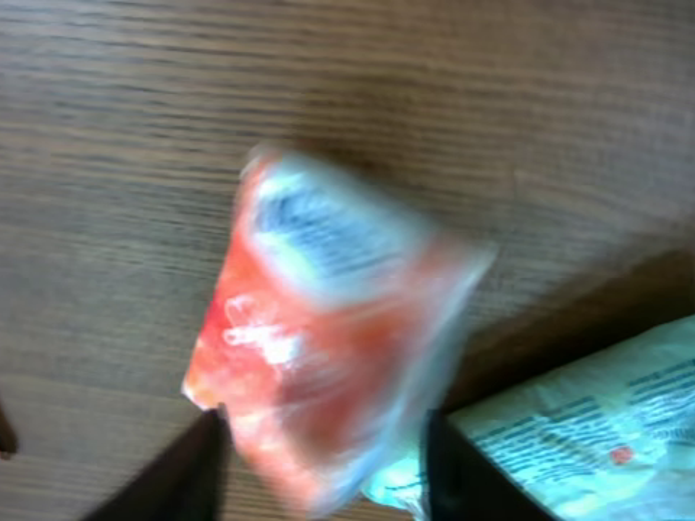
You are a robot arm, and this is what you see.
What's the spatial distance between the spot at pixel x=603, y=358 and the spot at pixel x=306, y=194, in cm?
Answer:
9.6
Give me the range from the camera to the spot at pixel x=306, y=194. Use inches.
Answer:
3.8
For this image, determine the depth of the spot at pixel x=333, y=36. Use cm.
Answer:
10.8
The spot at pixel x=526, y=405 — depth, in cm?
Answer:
13.8
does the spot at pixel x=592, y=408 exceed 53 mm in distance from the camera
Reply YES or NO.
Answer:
YES
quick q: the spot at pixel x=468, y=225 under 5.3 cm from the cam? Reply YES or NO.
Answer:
NO
